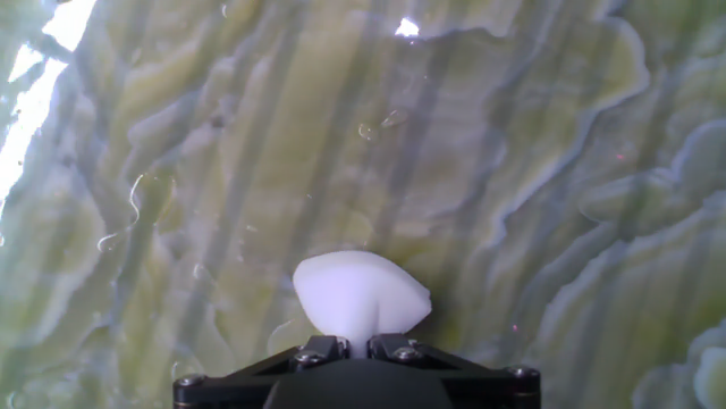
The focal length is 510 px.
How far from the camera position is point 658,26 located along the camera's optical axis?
27.4 cm

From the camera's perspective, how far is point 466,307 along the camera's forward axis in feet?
0.89

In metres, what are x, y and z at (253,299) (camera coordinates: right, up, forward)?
(-0.060, -0.053, 0.271)

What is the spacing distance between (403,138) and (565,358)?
0.14 metres

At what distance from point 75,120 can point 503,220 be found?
23.3 centimetres

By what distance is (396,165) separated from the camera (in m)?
0.27

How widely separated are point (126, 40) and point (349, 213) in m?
0.15

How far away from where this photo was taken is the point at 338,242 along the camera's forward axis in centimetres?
27.2

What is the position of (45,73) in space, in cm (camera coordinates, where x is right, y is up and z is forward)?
(-17.1, 6.7, 27.5)

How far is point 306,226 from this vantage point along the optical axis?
0.27m

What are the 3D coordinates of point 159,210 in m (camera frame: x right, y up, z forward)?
(-0.110, -0.006, 0.273)

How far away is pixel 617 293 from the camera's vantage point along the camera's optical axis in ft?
0.89

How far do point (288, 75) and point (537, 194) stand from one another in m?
0.15

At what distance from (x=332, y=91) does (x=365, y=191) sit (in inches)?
2.22

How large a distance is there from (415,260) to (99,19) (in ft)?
0.70

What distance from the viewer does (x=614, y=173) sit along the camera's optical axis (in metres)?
0.27

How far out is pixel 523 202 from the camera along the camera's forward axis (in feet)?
0.89

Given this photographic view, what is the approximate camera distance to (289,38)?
0.903 feet
